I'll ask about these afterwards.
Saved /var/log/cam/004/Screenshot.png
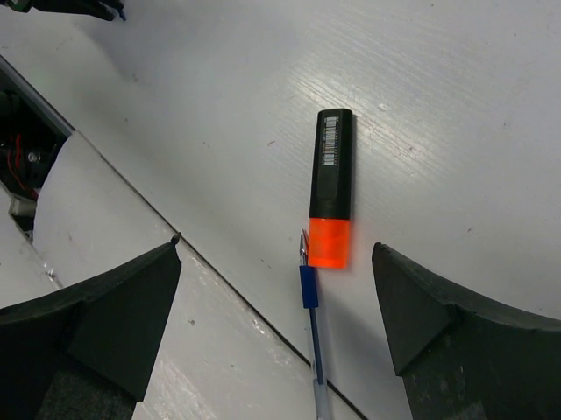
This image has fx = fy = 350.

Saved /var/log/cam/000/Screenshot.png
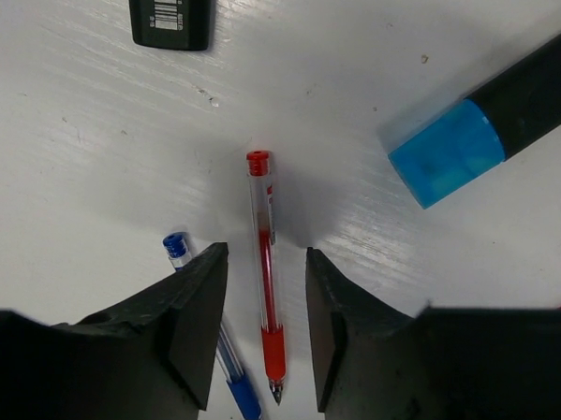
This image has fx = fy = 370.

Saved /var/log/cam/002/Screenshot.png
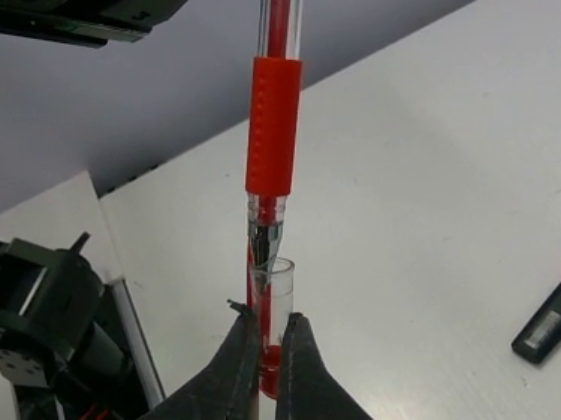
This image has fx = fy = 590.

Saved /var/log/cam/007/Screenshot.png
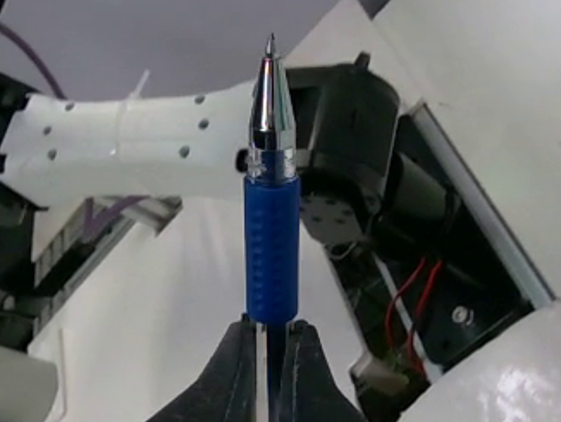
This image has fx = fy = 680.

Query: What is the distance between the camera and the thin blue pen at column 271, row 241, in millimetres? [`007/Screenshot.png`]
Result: The depth of the thin blue pen at column 271, row 241 is 125 mm.
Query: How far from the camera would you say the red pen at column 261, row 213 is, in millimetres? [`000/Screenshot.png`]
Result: Looking through the camera, the red pen at column 261, row 213 is about 146 mm away.
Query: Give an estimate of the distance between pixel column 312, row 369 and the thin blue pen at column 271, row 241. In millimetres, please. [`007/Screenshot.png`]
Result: distance from pixel column 312, row 369 to the thin blue pen at column 271, row 241 is roughly 26 mm
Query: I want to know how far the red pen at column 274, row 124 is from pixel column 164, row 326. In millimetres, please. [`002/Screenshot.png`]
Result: Going straight from the red pen at column 274, row 124 to pixel column 164, row 326 covers 426 mm.
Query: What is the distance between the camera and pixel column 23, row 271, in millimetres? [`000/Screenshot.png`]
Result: Looking through the camera, pixel column 23, row 271 is about 162 mm away.
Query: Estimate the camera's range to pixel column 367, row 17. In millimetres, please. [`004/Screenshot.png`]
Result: The distance from the camera to pixel column 367, row 17 is 228 mm.
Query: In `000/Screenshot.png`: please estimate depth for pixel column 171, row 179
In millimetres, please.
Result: The photo places pixel column 171, row 179 at a depth of 144 mm.
